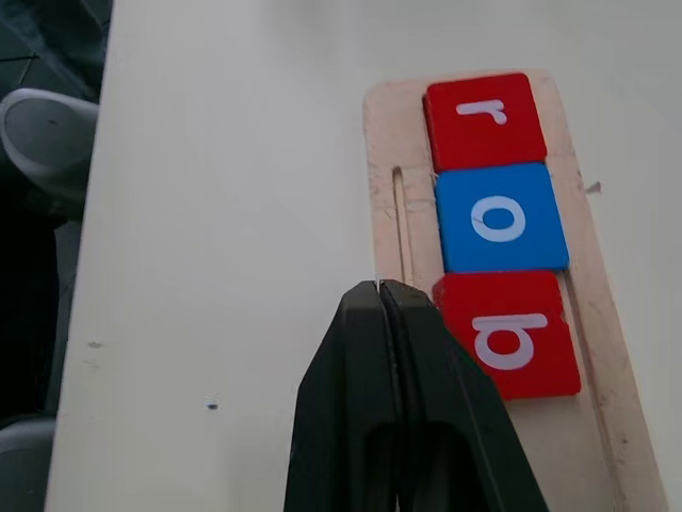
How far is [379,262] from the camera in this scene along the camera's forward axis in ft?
0.384

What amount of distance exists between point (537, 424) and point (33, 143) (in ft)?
1.082

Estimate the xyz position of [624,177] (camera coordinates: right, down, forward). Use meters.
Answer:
(0.086, -0.023, 0.122)

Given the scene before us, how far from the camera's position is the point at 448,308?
100 mm

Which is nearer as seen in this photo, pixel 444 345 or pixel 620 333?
pixel 444 345

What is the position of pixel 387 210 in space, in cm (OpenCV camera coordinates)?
(1.5, -1.3, 12.0)

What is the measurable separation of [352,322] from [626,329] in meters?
0.084

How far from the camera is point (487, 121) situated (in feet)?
0.385

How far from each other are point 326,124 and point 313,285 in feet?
0.178

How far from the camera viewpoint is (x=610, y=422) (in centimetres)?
9.4

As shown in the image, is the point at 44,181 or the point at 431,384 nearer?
the point at 431,384

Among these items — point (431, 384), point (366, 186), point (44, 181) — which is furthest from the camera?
point (44, 181)

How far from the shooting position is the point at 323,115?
13.9 cm

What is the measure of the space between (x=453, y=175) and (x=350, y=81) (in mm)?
55

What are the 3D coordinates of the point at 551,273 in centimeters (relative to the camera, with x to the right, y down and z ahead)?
(5.3, 0.4, 10.2)

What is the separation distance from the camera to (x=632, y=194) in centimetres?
12.1

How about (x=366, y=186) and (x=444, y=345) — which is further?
(x=366, y=186)

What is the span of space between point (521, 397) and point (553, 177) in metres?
0.060

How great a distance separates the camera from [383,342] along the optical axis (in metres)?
0.070

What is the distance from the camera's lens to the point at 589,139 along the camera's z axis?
0.415 feet

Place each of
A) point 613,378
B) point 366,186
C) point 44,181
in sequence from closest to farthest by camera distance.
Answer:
point 613,378, point 366,186, point 44,181

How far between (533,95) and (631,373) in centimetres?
8.1

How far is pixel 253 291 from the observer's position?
125 millimetres
